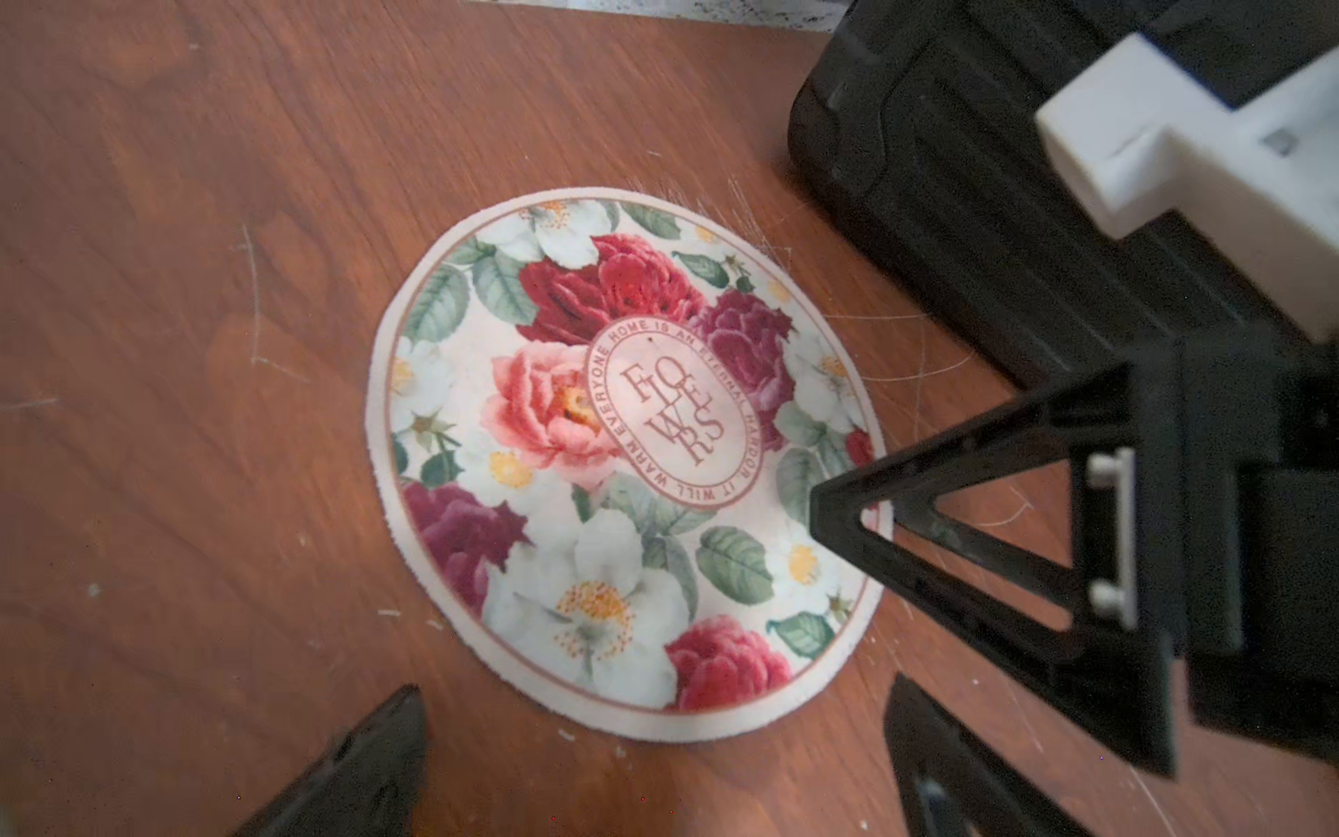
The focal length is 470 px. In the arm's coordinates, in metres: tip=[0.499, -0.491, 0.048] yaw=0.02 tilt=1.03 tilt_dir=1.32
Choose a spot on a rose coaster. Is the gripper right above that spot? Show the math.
Rose coaster: at (621, 402)
Spot straight below the gripper: (619, 696)
Offset right in the picture ~ -0.003 m
Offset up in the picture ~ 0.077 m
Picture right, in the arm's axes = (cos(yaw), sin(yaw)) = (cos(0.02), sin(0.02)) = (1.000, 0.020)
Picture up, in the arm's axes = (-sin(yaw), cos(yaw)) = (-0.020, 1.000)
Move = offset right * picture right + offset up * picture up = -0.003 * (1.000, 0.020) + 0.077 * (-0.020, 1.000) = (-0.005, 0.077) m
Goal = tip + move = (0.499, -0.491) + (-0.005, 0.077) = (0.494, -0.414) m
Distance to move = sqrt((-0.005)**2 + 0.077**2) = 0.077 m
Lined up (within 0.02 m)? 0.077 >= 0.02, so no
